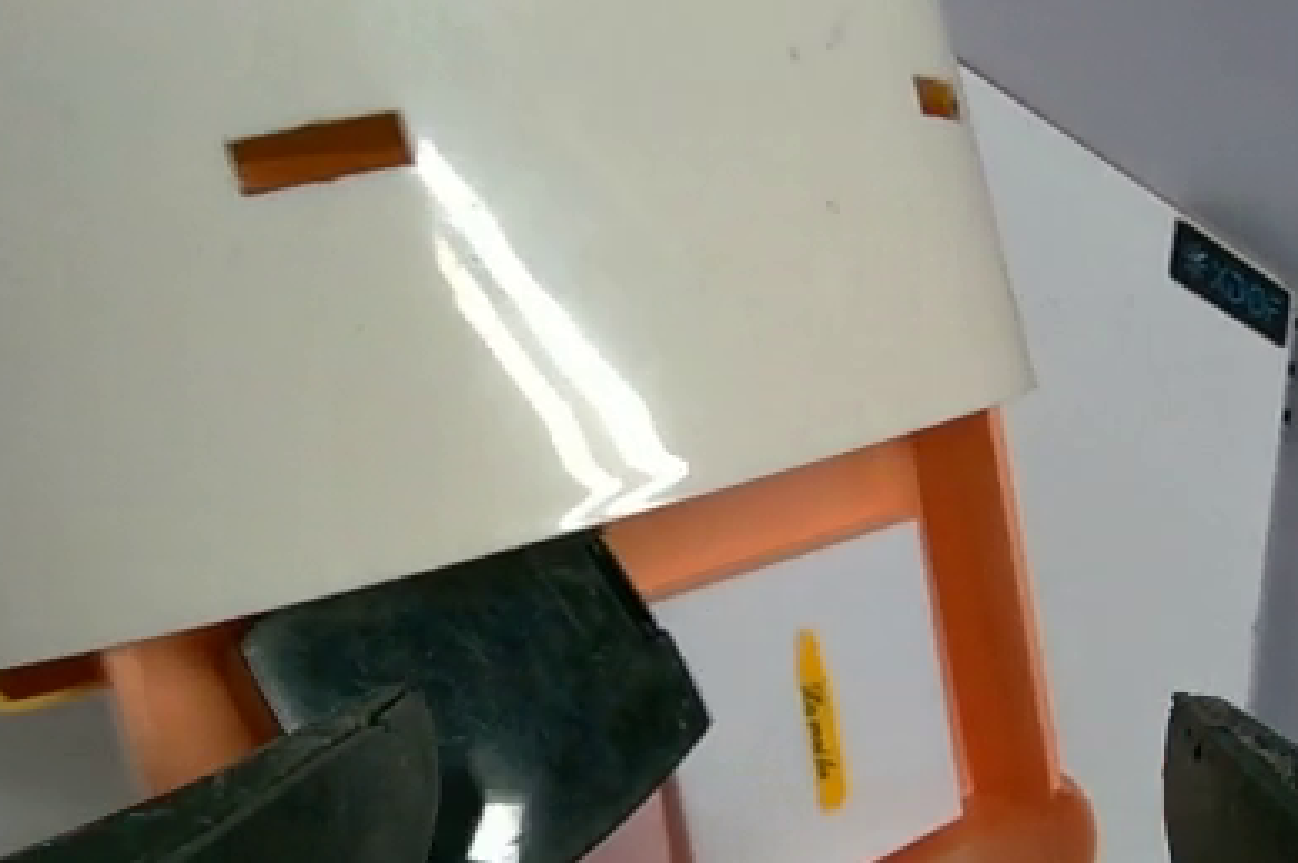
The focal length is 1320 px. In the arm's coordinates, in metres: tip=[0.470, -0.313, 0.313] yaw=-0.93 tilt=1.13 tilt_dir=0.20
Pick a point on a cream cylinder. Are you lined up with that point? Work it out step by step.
Cream cylinder: pixel (399, 165)
Going straight down, the gripper lands at: (126, 684)
Error right in the image ≈ -0.028 m (measured parallel to the ground, though from here the point appears right of the landing spot)
Error up in the image ≈ 0.071 m
Image right, in the arm's axes = (cos(yaw), sin(yaw)) = (cos(-0.93), sin(-0.93)) = (0.598, -0.802)
Image up, in the arm's axes = (-sin(yaw), cos(yaw)) = (0.802, 0.598)
Move = error right * image right + error up * image up = -0.028 * (0.598, -0.802) + 0.071 * (0.802, 0.598) = (0.040, 0.065) m
Target = tip + move = (0.470, -0.313) + (0.040, 0.065) = (0.510, -0.248) m
Length of the move = sqrt(0.040^2 + 0.065^2) = 0.076 m
Lined up (within 0.02 m)? 0.076 >= 0.02, so no
